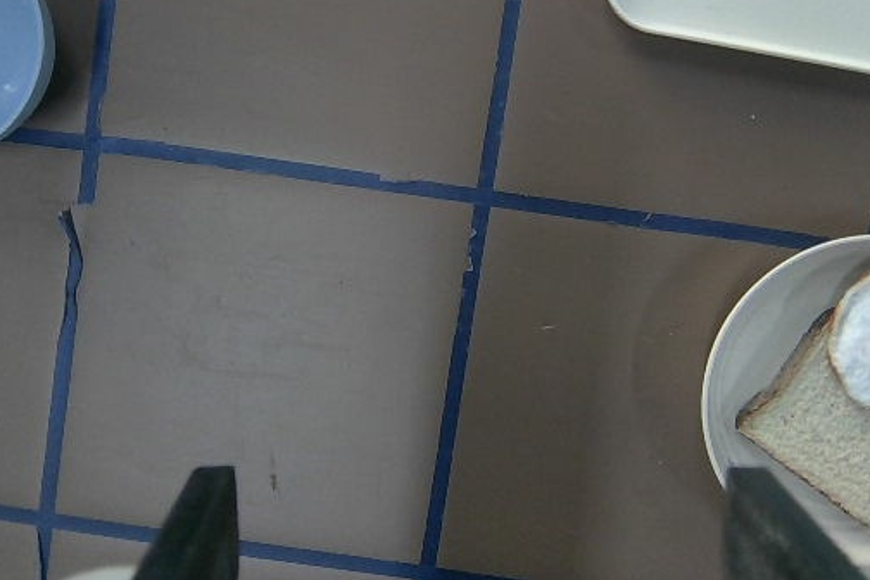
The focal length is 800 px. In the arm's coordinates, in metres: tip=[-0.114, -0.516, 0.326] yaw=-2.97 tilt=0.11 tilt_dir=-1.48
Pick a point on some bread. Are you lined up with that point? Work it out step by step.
Bread: pixel (858, 454)
Spot straight below the gripper: (433, 290)
Offset right in the picture ≈ 0.251 m
Offset up in the picture ≈ -0.102 m
Picture right, in the arm's axes = (cos(yaw), sin(yaw)) = (cos(-2.97), sin(-2.97)) = (-0.985, -0.171)
Picture up, in the arm's axes = (-sin(yaw), cos(yaw)) = (0.171, -0.985)
Move = offset right × picture right + offset up × picture up = 0.251 × (-0.985, -0.171) + (-0.102) × (0.171, -0.985) = (-0.265, 0.058) m
Goal = tip + move = (-0.114, -0.516) + (-0.265, 0.058) = (-0.379, -0.458) m
Distance to move = √((-0.265)² + 0.058²) = 0.271 m
Lined up (within 0.02 m)? 0.271 ≥ 0.02, so no
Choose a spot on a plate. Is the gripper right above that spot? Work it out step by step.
Plate: pixel (777, 309)
Spot straight below the gripper: (433, 290)
Offset right in the picture ≈ 0.207 m
Offset up in the picture ≈ -0.016 m
Picture right, in the arm's axes = (cos(yaw), sin(yaw)) = (cos(-2.97), sin(-2.97)) = (-0.985, -0.171)
Picture up, in the arm's axes = (-sin(yaw), cos(yaw)) = (0.171, -0.985)
Move = offset right × picture right + offset up × picture up = 0.207 × (-0.985, -0.171) + (-0.016) × (0.171, -0.985) = (-0.207, -0.020) m
Goal = tip + move = (-0.114, -0.516) + (-0.207, -0.020) = (-0.321, -0.536) m
Distance to move = √((-0.207)² + (-0.020)²) = 0.208 m
Lined up (within 0.02 m)? 0.208 ≥ 0.02, so no
